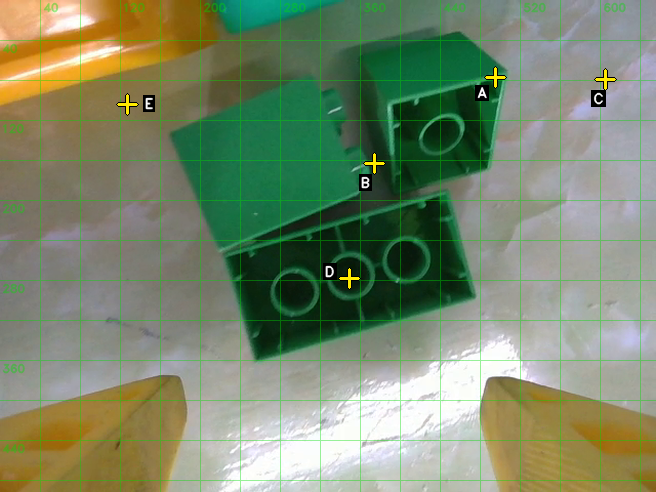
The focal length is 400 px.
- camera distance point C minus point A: 32 mm.
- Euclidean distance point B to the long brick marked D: 40 mm.
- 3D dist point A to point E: 109 mm.
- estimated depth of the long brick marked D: 117 mm.
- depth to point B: 131 mm.
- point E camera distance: 127 mm.
